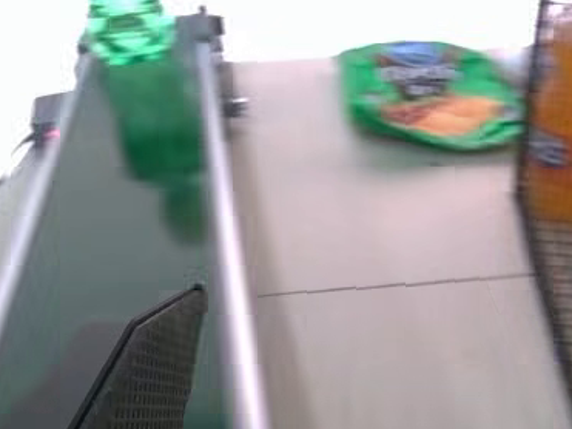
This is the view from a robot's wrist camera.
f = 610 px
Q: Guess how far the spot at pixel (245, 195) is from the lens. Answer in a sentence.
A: The image puts the spot at pixel (245, 195) at a depth of 43.4 cm.
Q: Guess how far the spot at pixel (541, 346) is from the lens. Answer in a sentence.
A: The image puts the spot at pixel (541, 346) at a depth of 28.7 cm.
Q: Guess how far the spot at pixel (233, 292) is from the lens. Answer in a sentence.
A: The image puts the spot at pixel (233, 292) at a depth of 23.8 cm.
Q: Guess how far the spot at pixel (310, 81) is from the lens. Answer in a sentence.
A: The image puts the spot at pixel (310, 81) at a depth of 59.1 cm.
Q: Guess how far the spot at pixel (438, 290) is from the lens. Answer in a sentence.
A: The image puts the spot at pixel (438, 290) at a depth of 32.8 cm.
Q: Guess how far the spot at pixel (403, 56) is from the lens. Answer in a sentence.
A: The image puts the spot at pixel (403, 56) at a depth of 53.3 cm.
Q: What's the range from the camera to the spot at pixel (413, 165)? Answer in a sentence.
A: The spot at pixel (413, 165) appears at a camera distance of 45.0 cm.
